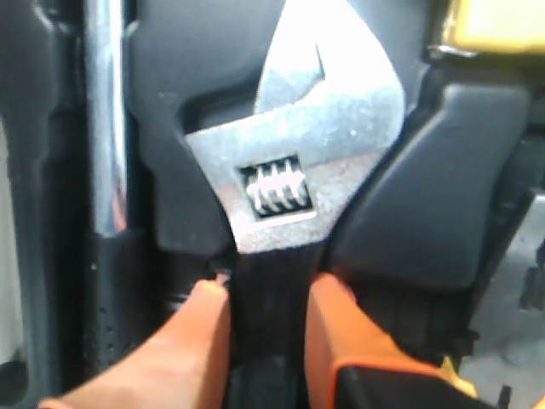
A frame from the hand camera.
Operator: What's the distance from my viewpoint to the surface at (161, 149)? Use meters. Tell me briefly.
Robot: The camera is separated from the surface at (161, 149) by 0.105 meters.
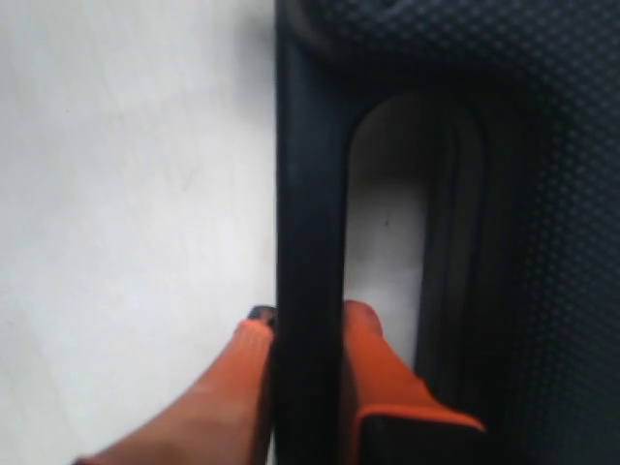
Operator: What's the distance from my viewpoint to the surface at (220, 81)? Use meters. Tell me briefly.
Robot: The camera is separated from the surface at (220, 81) by 0.140 meters.
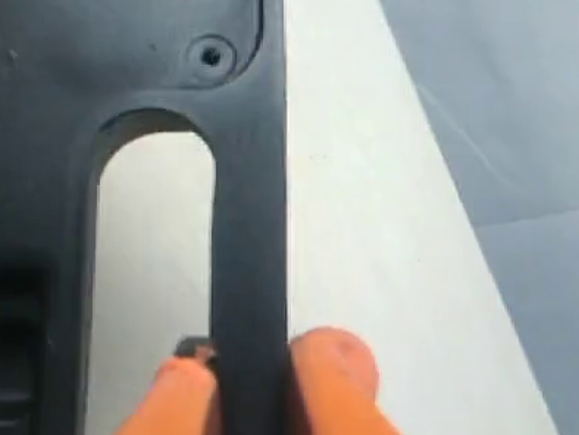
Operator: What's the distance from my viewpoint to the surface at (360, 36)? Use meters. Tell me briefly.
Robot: The camera is separated from the surface at (360, 36) by 0.406 meters.
